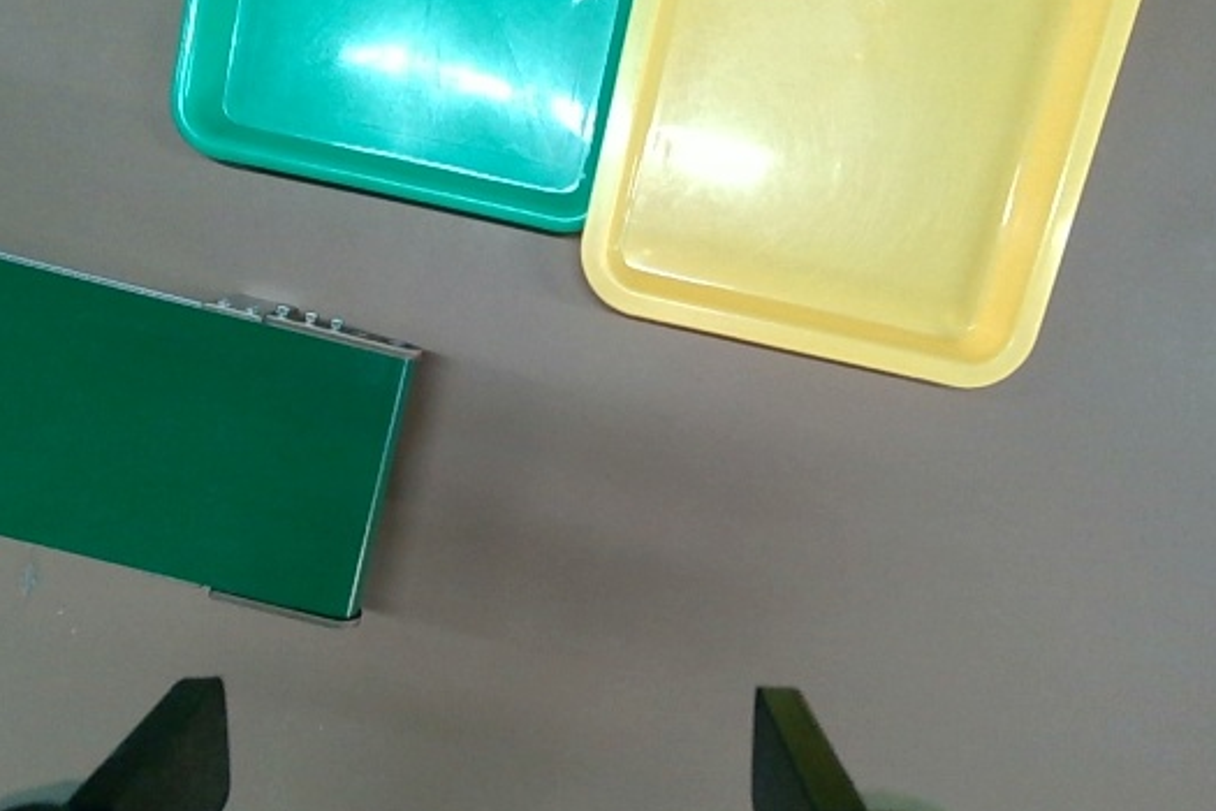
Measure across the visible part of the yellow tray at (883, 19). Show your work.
Real size ≈ 26.5 cm
Edge pixels: (632, 8), (1103, 111)
Size in pixels = sqrt((1103 - 632)^2 + (111 - 8)^2) = 482 px
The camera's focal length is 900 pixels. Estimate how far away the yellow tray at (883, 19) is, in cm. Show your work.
Depth = focal length * real size / size in pixels = 900 * 26.5 / 482 = 49.5 cm
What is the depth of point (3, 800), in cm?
59.0
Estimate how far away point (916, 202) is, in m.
0.520
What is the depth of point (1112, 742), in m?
0.576
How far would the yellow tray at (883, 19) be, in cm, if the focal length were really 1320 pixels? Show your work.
Depth = focal length * real size / size in pixels = 1320 * 26.5 / 482 = 72.6 cm
